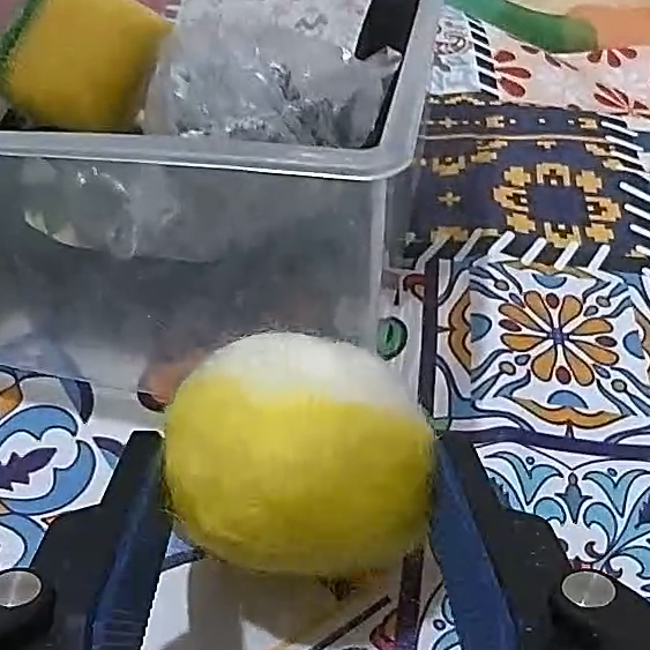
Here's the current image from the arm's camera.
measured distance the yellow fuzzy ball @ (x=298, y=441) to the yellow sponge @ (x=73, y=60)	4 in
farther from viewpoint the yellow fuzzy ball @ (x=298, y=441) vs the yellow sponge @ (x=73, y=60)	The yellow sponge
